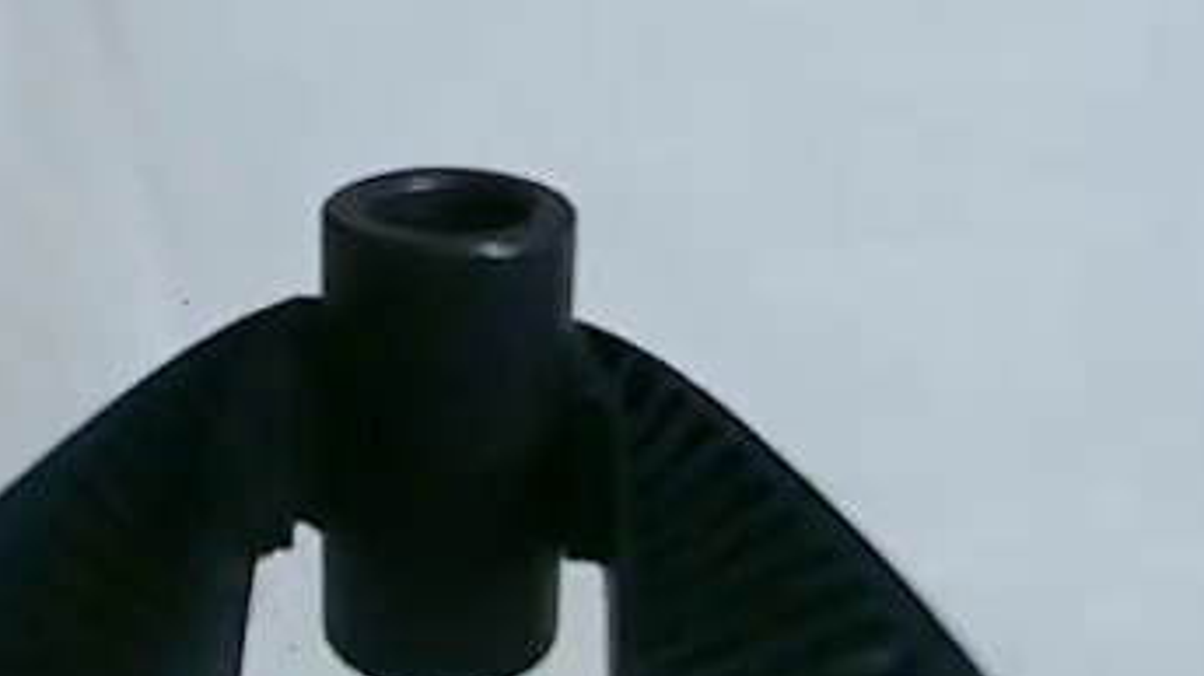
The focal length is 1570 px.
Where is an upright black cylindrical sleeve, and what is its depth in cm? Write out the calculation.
Location: (442, 352)
Edge pixels: (314, 421), (576, 440)
Apparent size = √((576 - 314)² + (440 - 421)²) = 263 px
Physical size ≈ 2.1 cm
Depth = focal length × physical size / apparent size = 1570 × 2.1 / 263 = 12.5 cm
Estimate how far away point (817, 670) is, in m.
0.091
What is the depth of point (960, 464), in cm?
28.6
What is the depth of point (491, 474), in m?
0.125
